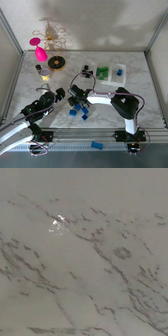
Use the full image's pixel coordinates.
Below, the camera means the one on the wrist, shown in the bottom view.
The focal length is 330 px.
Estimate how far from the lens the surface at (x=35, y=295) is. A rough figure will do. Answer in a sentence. That's 5 inches.
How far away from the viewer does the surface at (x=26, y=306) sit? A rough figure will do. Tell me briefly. Close to 5 inches.
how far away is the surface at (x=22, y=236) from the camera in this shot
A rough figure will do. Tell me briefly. Estimated at 5 inches.
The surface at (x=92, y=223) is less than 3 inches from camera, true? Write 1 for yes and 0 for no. 0
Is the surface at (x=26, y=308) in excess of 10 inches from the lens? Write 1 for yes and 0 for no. 0
